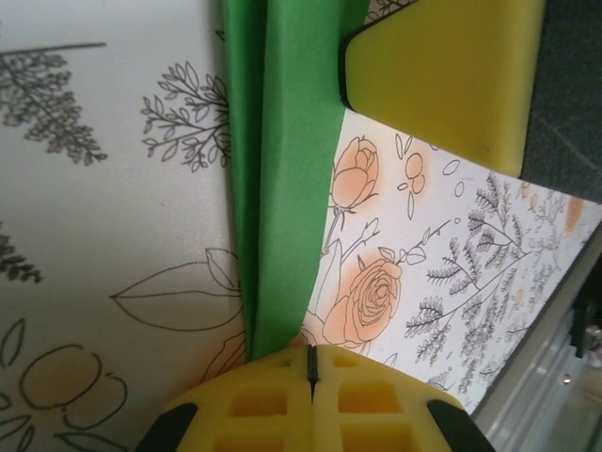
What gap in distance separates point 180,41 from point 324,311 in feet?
0.225

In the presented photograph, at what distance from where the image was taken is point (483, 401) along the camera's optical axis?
20.2 centimetres

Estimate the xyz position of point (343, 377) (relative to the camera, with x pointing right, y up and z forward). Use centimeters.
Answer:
(0.8, -3.0, 7.2)

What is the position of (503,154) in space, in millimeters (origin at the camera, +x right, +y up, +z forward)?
(34, 12, 62)

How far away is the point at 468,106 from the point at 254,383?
64 mm

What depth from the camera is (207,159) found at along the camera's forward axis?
6.6 cm

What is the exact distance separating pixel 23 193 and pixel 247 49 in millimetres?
43

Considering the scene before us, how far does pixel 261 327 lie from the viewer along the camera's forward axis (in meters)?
0.080

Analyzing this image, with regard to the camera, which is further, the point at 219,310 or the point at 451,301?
the point at 451,301

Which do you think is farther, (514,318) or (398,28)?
(514,318)

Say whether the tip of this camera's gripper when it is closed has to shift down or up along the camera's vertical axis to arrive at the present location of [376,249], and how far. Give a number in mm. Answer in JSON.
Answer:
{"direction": "up", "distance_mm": 28}

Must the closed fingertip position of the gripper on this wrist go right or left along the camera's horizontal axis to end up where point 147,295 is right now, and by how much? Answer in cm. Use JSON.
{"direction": "left", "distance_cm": 2.9}

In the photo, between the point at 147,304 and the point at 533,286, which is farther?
the point at 533,286

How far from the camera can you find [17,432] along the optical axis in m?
0.054

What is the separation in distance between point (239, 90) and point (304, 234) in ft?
0.108

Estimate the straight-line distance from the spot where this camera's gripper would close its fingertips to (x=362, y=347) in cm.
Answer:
2.4

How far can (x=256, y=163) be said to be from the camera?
0.072 m

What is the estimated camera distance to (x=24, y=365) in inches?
2.10

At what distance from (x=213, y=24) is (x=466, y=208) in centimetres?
11.3

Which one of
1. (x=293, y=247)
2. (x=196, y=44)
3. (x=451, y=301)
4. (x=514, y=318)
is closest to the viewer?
(x=196, y=44)

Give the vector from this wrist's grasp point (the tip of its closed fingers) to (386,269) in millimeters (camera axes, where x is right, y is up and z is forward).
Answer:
(23, 21, 17)

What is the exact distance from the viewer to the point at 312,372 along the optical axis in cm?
7.3

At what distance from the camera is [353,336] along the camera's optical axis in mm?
107

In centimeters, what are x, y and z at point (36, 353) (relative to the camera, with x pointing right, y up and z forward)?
(-4.0, -1.9, 5.4)

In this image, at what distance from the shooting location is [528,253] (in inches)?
7.88

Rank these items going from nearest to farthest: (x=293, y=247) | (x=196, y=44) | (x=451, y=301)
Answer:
(x=196, y=44), (x=293, y=247), (x=451, y=301)
